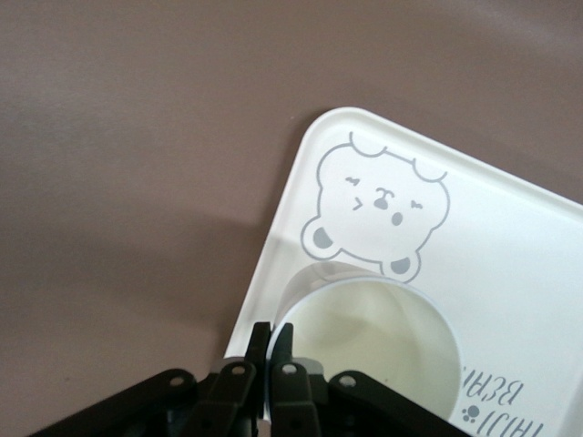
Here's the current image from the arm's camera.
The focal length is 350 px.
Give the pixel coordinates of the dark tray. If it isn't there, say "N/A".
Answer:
N/A
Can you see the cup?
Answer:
yes
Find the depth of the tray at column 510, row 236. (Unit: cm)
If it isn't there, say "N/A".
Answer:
26.8
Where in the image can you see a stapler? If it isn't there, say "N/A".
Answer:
N/A
